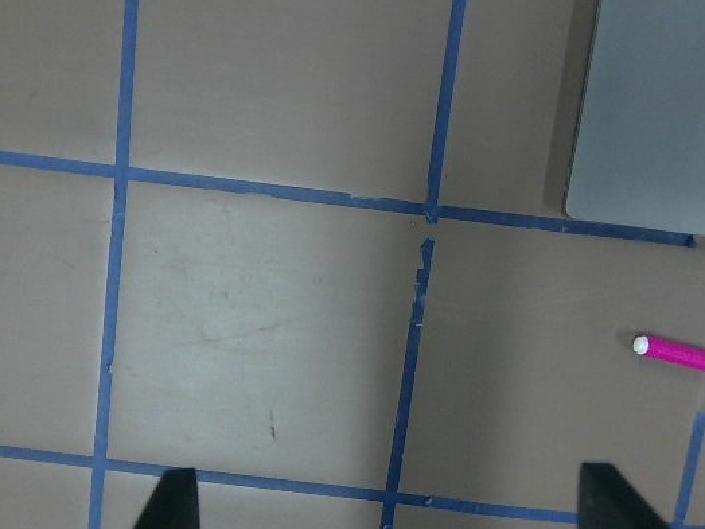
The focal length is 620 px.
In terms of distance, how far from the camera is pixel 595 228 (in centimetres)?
48.9

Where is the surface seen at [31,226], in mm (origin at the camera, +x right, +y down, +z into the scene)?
(-250, -29, 479)

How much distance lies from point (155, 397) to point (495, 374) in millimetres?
276

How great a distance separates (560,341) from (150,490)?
1.173 ft

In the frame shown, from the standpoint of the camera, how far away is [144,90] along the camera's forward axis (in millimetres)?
465

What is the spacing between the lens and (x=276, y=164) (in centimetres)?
47.6

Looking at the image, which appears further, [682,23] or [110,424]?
[110,424]

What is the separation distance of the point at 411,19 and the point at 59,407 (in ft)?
1.352

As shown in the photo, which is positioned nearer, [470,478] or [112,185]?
[112,185]

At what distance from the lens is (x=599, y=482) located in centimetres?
13.6

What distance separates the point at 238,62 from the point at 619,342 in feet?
1.211

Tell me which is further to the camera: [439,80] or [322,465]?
[322,465]

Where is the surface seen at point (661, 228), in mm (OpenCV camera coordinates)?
(236, -28, 484)

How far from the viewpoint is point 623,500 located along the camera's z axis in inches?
5.02

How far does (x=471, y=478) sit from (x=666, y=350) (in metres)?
0.186

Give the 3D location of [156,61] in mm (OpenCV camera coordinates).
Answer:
(-147, -152, 461)

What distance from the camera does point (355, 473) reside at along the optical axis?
51.8 centimetres

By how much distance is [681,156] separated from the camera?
47.5cm

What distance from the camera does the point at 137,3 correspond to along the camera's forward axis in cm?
45.4

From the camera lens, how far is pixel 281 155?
1.558 ft

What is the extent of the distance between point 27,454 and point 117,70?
320 millimetres
